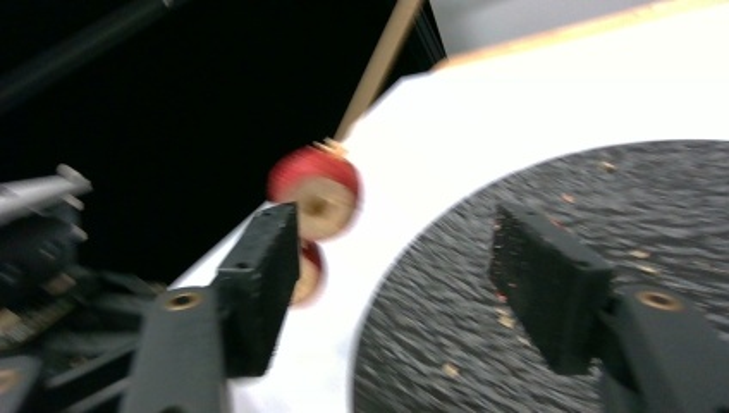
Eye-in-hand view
How far does the camera sit from the surface at <468, 365>? Give it in inches. 6.4 inches.
Which is farther from the spot the photo was taken from, the surface at <453, 148> or the surface at <631, 269>? The surface at <453, 148>.
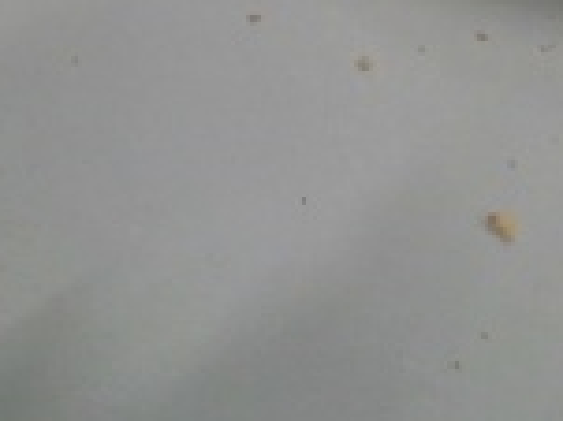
How far does the camera sit from the surface at <106, 147>? Give it in inches. 5.6 inches.
Which is farther from the spot the photo was taken from, the surface at <292, 139> or the surface at <50, 325>? The surface at <292, 139>.
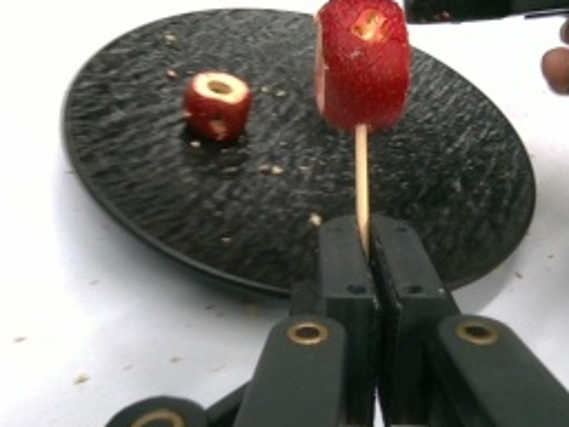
How far does the camera sit from the surface at <285, 196>? Give it in inches. 7.8 inches.
Which is farther from the spot the photo was taken from, the surface at <101, 314> or the surface at <196, 65>? The surface at <196, 65>.
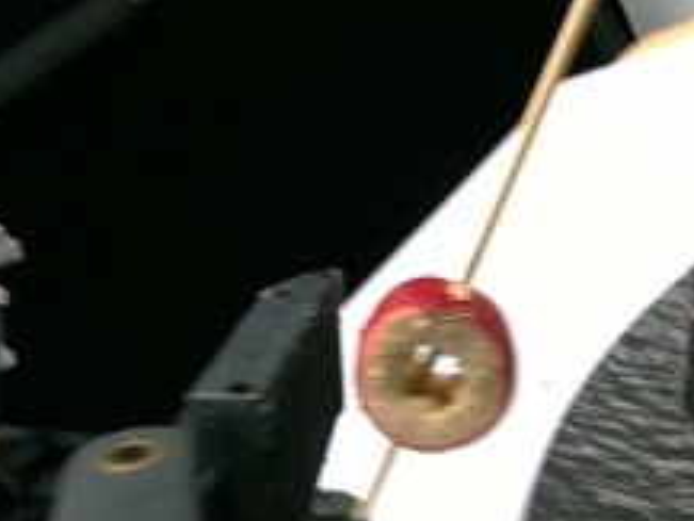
How far does the camera sit from the surface at <39, 506>? Give it in inches. 6.8 inches.
Which is farther from the spot the photo was taken from, the surface at <673, 497> or the surface at <401, 49>? The surface at <401, 49>.
